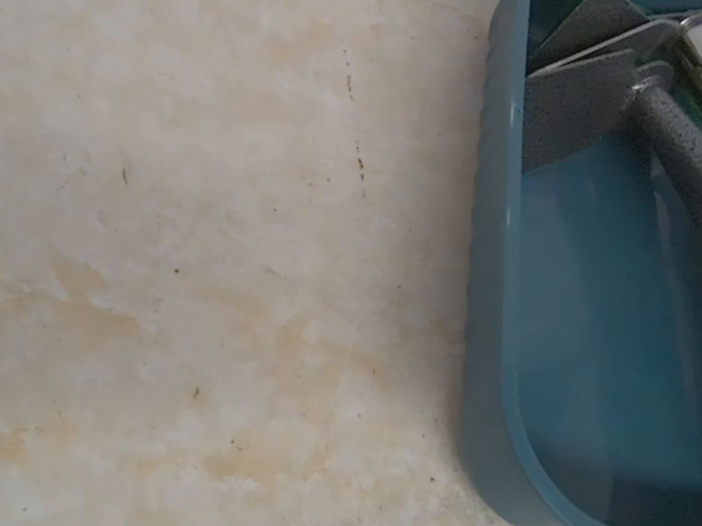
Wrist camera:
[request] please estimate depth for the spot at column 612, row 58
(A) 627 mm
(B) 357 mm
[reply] (B)
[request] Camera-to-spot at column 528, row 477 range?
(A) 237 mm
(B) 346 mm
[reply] (A)
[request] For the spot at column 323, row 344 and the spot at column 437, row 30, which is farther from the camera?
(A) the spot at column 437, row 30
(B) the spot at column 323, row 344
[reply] (A)
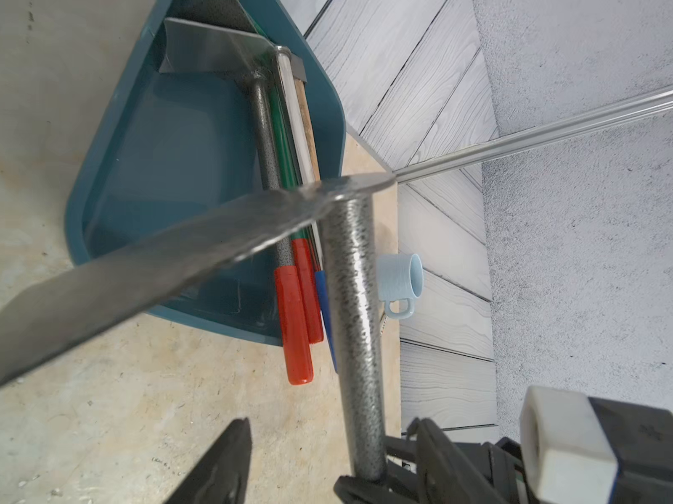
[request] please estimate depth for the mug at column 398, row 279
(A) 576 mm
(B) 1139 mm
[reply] (A)
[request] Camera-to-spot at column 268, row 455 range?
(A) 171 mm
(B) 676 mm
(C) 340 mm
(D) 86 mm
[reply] (C)
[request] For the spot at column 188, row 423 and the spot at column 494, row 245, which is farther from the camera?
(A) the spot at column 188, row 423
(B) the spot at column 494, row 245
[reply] (B)
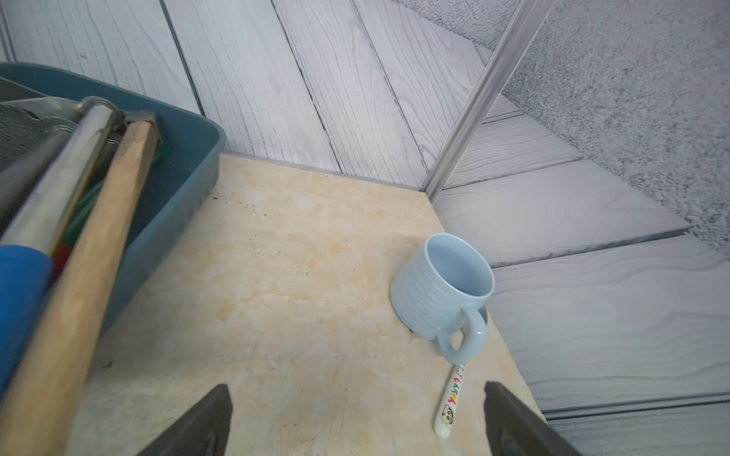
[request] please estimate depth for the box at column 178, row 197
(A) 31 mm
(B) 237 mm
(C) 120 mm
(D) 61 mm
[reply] (B)
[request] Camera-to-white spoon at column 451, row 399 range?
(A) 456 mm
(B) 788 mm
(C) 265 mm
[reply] (C)
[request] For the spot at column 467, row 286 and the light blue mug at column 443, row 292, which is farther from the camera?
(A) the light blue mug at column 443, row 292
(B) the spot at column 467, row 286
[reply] (B)
